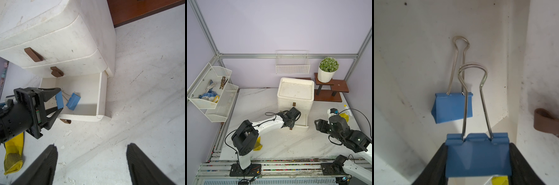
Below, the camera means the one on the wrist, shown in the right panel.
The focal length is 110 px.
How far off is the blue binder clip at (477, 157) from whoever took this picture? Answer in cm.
About 8.2 cm

